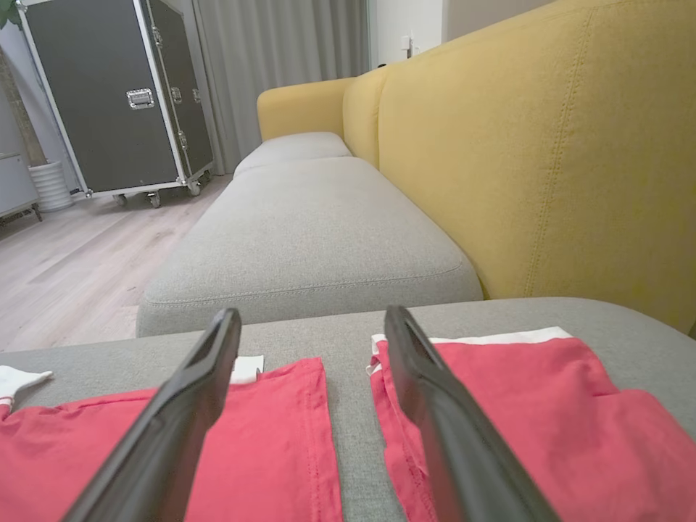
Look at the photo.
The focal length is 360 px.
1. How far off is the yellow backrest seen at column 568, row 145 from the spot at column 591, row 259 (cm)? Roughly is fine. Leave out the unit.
15
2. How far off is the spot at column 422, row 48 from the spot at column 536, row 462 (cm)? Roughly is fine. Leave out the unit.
201
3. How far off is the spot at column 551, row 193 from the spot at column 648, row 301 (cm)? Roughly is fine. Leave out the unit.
22
